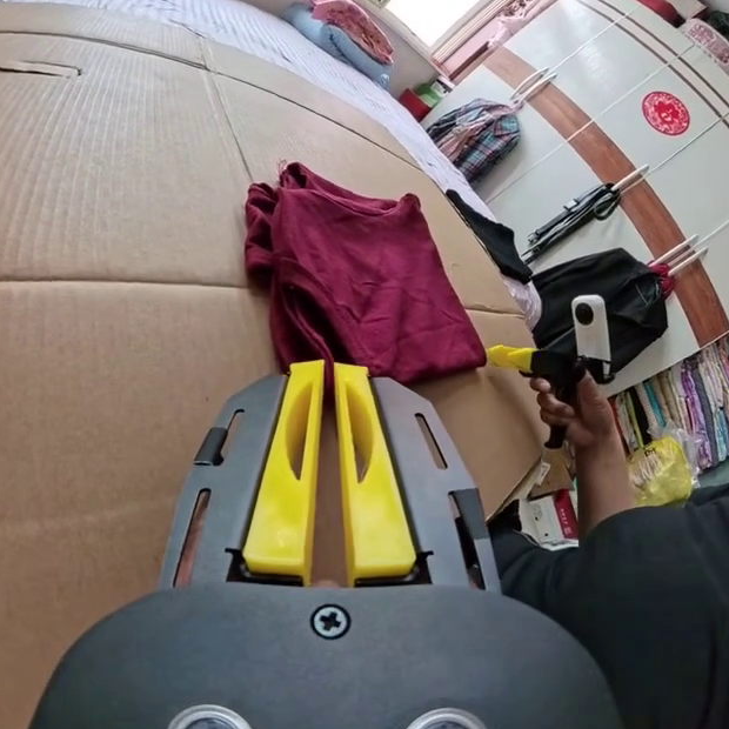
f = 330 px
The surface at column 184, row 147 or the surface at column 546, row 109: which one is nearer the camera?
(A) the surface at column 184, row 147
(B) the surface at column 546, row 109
(A)
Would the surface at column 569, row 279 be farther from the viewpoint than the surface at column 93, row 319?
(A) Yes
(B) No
(A)
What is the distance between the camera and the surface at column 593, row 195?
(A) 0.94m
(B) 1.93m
(B)
